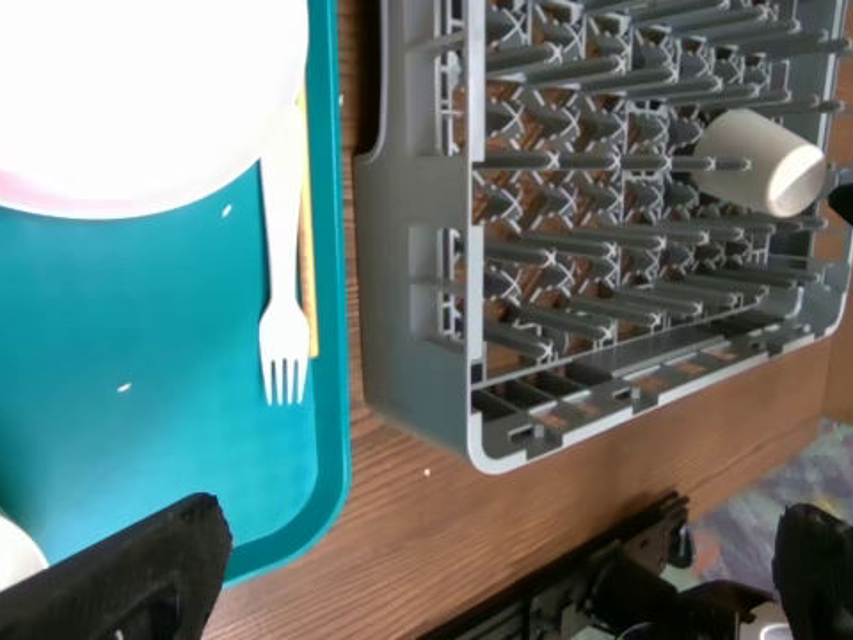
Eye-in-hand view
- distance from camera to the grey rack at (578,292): 45.0 cm
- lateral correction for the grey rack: Right
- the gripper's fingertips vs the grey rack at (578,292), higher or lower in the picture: Lower
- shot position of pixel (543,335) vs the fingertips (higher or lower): Higher
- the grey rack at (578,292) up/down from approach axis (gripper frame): Down 10.6 cm
